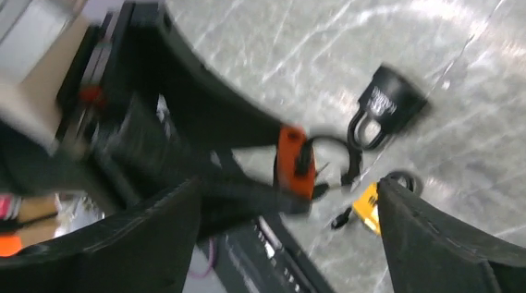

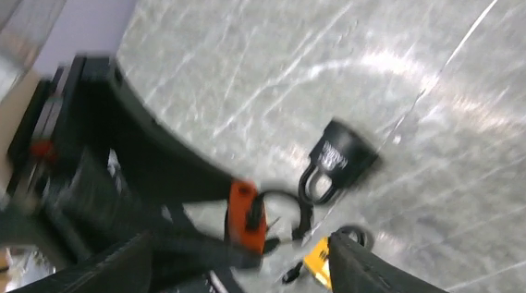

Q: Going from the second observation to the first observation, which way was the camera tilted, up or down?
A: Down
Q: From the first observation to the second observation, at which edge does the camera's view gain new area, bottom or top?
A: Top
